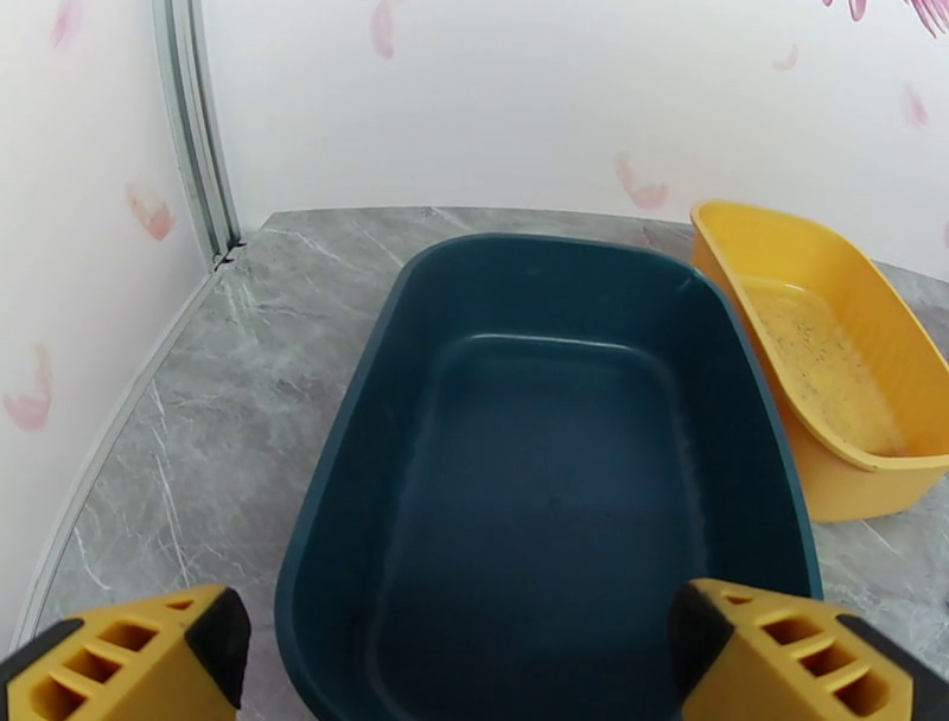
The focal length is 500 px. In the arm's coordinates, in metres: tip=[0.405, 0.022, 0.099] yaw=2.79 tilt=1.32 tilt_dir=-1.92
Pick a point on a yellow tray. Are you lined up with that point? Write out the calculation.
Yellow tray: at (858, 376)
Where the gripper would land if it went straight down: (468, 693)
Error right in the image: about 0.281 m
Error up in the image: about 0.158 m
Image right, in the arm's axes = (cos(yaw), sin(yaw)) = (cos(2.79), sin(2.79)) = (-0.939, 0.344)
Image up, in the arm's axes = (-sin(yaw), cos(yaw)) = (-0.344, -0.939)
Move = error right * image right + error up * image up = 0.281 * (-0.939, 0.344) + 0.158 * (-0.344, -0.939) = (-0.318, -0.052) m
Goal = tip + move = (0.405, 0.022) + (-0.318, -0.052) = (0.087, -0.030) m
Distance to move = sqrt((-0.318)^2 + (-0.052)^2) = 0.322 m
Lined up (within 0.02 m)? 0.322 >= 0.02, so no
